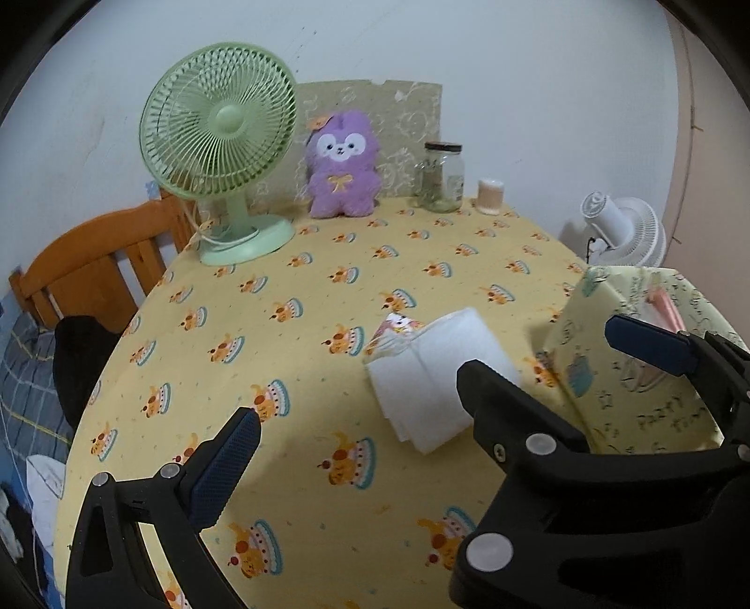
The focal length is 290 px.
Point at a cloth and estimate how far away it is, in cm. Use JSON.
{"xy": [436, 375], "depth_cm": 17.7}
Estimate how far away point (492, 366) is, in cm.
17.9
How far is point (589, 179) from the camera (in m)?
0.62
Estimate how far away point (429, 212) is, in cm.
52.9
